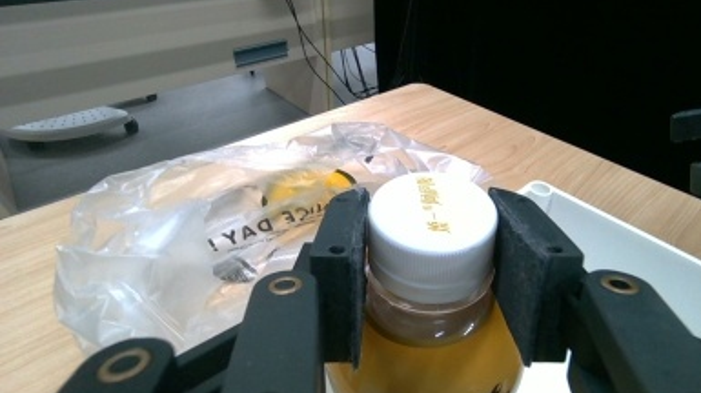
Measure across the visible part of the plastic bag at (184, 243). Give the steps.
Actual span ~ 27.7 cm
Edges: (57, 310), (396, 133)
Span in the image = sqrt((396 - 57)**2 + (310 - 133)**2) = 382 px
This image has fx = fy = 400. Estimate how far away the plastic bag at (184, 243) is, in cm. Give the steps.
Depth = focal length * actual span / span in the image = 400 * 27.7 / 382 = 29.0 cm
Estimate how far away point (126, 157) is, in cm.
157.4
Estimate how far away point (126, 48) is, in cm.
120.0
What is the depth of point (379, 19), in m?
1.469
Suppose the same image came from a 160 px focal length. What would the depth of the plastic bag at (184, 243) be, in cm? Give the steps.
Depth = focal length * actual span / span in the image = 160 * 27.7 / 382 = 11.6 cm
